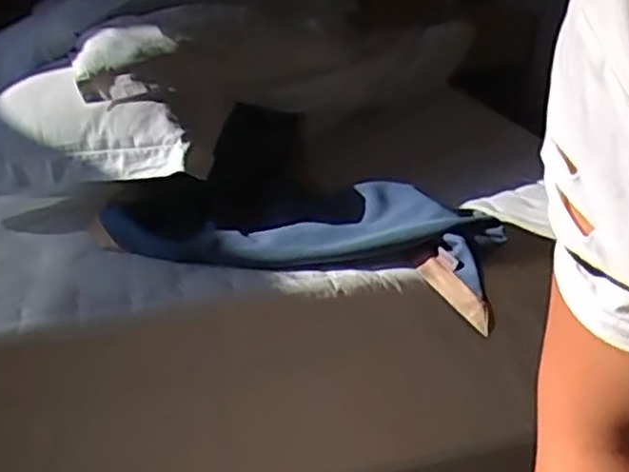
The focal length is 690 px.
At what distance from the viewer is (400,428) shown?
0.99 metres

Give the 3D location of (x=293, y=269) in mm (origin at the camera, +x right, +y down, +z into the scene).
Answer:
(-28, 46, 943)

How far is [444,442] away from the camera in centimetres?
104.0

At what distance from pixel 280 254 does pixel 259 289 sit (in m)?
0.07

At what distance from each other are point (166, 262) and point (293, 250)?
0.18 metres

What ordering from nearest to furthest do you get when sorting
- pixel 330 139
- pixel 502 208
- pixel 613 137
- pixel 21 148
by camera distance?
pixel 613 137
pixel 21 148
pixel 502 208
pixel 330 139

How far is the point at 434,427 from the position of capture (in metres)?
1.01

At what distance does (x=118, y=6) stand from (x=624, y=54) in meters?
1.09

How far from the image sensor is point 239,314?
0.84 m

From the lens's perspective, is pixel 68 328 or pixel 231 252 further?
pixel 231 252

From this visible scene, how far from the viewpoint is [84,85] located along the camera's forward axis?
105.8 cm

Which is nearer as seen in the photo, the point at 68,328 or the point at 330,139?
the point at 68,328

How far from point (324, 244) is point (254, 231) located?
11.0 cm

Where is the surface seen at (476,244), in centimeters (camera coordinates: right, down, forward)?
(22.1, 1.1, 94.8)

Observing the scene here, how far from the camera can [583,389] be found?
11.47 inches

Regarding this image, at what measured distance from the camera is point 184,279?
3.040ft

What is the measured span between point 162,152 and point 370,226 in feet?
1.05

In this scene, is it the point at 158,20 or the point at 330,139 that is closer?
the point at 158,20

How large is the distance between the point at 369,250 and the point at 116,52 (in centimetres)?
53.3

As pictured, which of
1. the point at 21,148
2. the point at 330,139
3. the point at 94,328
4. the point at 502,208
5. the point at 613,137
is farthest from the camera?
the point at 330,139

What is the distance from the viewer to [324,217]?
1.02 meters

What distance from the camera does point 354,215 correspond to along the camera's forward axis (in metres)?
1.04

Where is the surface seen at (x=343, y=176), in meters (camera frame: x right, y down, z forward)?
(0.063, -0.127, 1.482)
